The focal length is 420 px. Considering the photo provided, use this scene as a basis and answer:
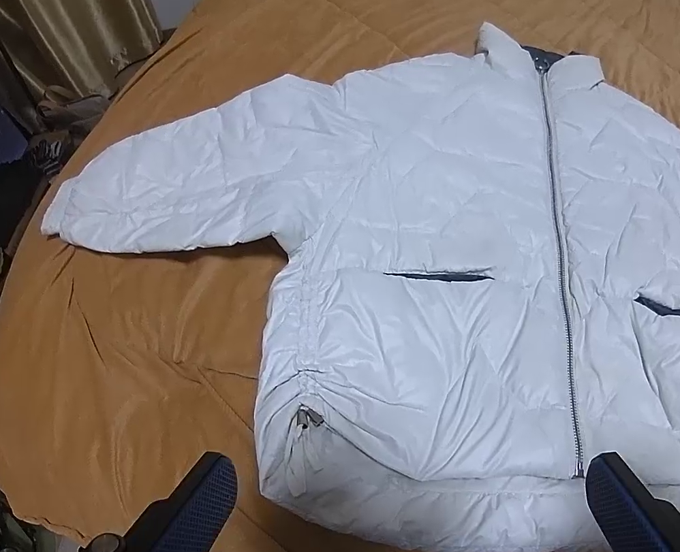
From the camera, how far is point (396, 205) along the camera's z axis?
441 millimetres

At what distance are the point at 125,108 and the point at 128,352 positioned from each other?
455 mm

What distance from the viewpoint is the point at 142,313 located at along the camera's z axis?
0.432 metres

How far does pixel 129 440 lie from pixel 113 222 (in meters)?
0.248

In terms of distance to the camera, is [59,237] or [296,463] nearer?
[296,463]

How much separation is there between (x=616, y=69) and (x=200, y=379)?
88.1 cm

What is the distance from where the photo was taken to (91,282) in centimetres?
45.2

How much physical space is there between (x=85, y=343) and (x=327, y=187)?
32.4cm

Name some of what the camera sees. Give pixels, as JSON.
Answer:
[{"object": "single white puffer jacket", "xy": [488, 299]}]

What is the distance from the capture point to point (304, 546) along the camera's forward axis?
0.317 meters

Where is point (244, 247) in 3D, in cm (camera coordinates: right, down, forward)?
(-10.3, -3.2, 45.0)

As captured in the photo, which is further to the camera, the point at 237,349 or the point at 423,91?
the point at 423,91

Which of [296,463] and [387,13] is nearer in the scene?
[296,463]

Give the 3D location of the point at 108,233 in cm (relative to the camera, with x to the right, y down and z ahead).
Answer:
(-27.9, -5.9, 45.3)

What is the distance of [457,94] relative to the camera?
1.710 feet

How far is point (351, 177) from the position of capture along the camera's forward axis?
45.7cm

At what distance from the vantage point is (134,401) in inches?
15.22

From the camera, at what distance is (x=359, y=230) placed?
423 mm
